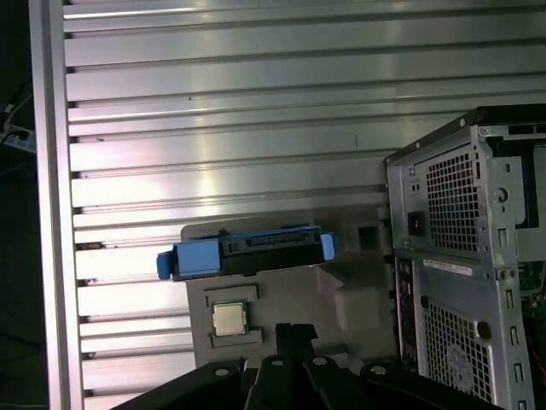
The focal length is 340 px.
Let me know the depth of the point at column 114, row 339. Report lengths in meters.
~0.370 m
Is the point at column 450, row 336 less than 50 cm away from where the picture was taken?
yes
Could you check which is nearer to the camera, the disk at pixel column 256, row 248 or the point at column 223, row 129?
the disk at pixel column 256, row 248
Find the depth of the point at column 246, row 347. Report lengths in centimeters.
~35.8 cm
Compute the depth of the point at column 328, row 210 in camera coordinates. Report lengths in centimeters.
~37.9 cm
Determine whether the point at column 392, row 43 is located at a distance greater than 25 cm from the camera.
yes
